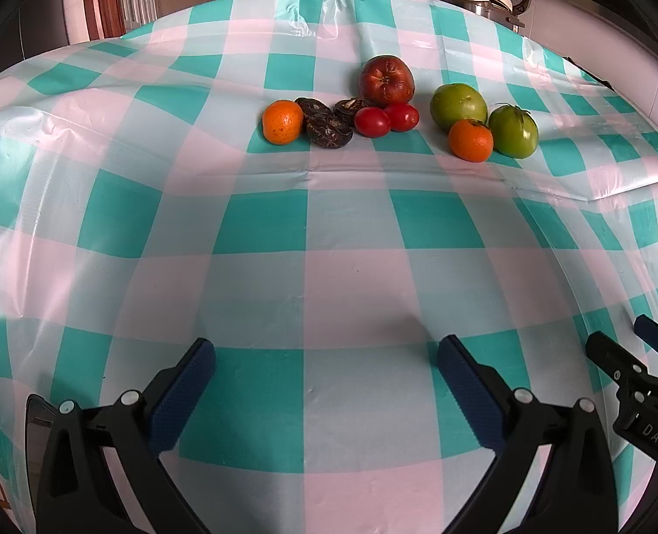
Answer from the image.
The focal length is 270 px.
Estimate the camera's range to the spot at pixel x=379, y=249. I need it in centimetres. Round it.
15
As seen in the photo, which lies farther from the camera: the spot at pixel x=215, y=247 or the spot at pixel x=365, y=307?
spot at pixel x=215, y=247
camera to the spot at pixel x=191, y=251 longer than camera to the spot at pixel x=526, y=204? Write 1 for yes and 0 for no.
0
